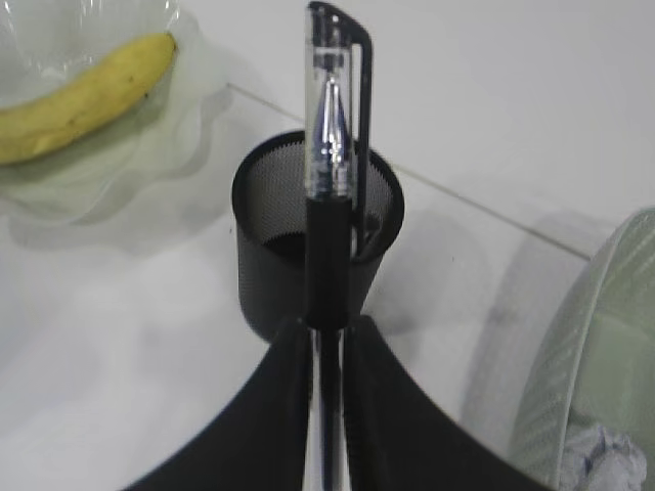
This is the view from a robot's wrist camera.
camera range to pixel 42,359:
11.2 inches
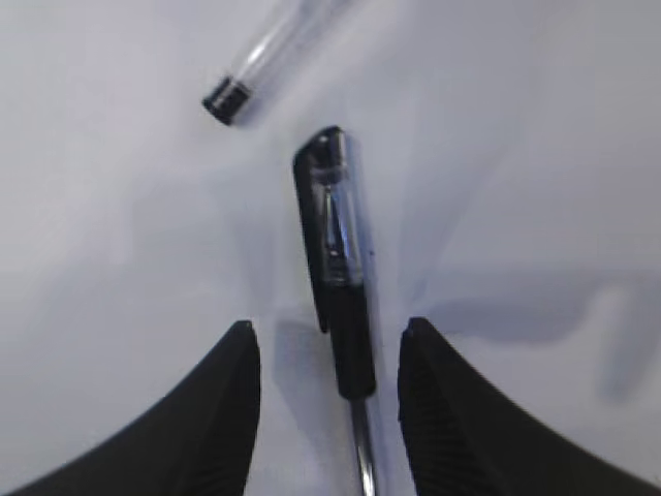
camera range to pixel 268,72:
4.6 inches
